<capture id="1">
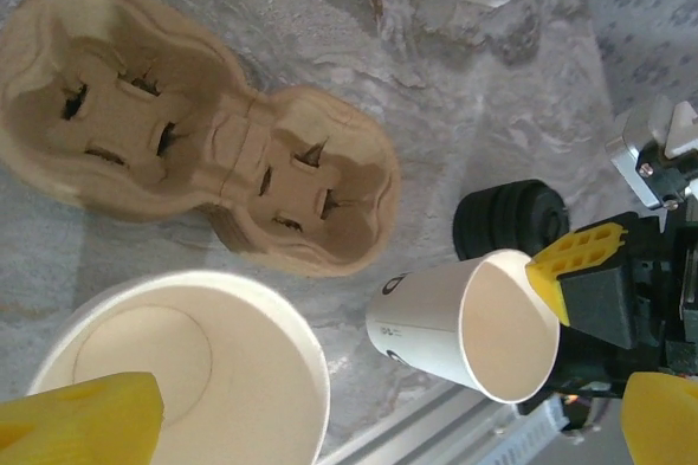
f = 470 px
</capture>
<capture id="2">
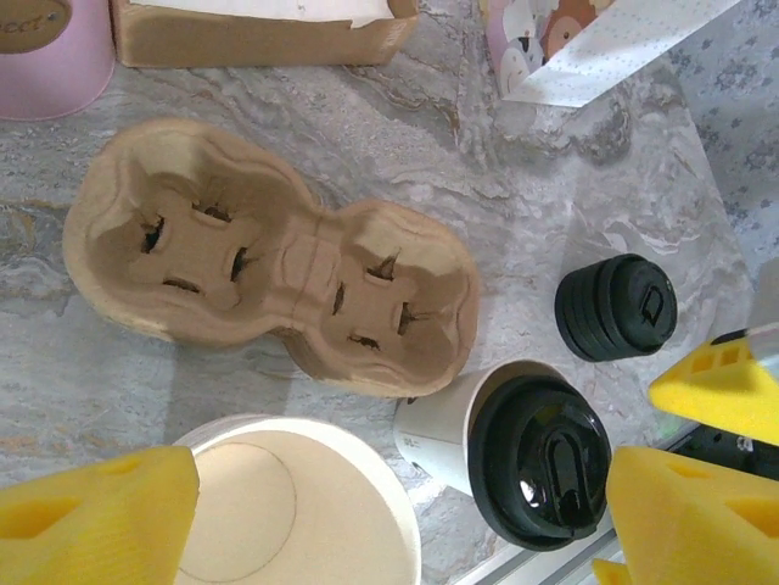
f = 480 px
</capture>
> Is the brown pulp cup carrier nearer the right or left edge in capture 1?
left
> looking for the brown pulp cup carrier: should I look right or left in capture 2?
left
